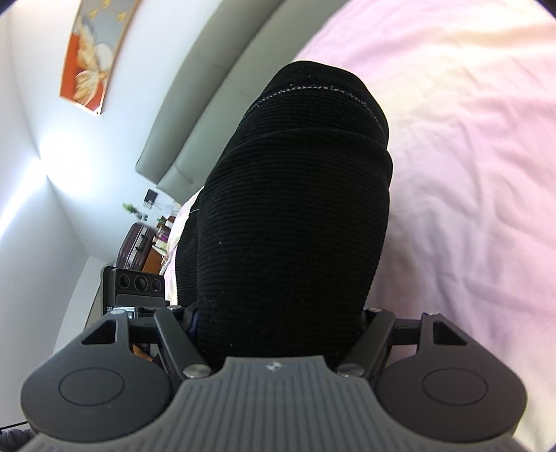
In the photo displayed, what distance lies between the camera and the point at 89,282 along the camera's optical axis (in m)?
3.194

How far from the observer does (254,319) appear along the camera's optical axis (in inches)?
2.97

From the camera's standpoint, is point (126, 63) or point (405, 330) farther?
point (126, 63)

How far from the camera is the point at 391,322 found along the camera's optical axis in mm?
82

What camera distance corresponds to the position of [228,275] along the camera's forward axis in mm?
85

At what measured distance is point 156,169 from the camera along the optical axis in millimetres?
1617

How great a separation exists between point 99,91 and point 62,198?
176.7 cm

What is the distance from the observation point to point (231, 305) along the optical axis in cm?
7.9

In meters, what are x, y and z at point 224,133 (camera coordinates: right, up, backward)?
(-0.277, 0.521, -1.230)

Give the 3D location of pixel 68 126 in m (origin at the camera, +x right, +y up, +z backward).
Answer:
(-1.737, 0.904, -1.476)

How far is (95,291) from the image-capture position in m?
3.187

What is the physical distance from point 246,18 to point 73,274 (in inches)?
156.40

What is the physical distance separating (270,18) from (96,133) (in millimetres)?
1580

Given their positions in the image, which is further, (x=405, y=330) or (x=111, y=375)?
(x=405, y=330)

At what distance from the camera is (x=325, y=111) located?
92 mm

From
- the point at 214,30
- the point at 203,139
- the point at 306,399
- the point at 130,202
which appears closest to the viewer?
the point at 306,399

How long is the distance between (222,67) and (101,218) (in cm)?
236.6

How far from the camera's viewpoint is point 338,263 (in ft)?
0.275

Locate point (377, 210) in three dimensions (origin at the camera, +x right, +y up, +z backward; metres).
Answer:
(0.035, 0.009, -0.088)

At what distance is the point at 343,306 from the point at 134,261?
8.417ft

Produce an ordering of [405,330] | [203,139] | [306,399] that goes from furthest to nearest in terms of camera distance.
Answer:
1. [203,139]
2. [405,330]
3. [306,399]

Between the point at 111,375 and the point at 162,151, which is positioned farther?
the point at 162,151

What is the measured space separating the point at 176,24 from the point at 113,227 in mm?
2360
